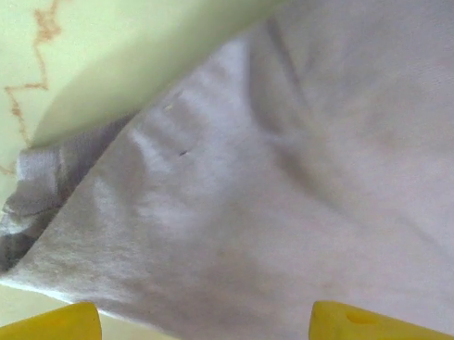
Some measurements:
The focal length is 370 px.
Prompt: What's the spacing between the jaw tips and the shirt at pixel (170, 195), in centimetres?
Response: 4 centimetres

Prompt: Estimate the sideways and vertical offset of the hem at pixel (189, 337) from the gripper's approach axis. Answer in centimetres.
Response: 1 centimetre to the left / 4 centimetres down

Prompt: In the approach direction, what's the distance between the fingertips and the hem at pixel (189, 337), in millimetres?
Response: 34 millimetres

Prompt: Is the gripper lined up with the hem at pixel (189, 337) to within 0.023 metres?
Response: no

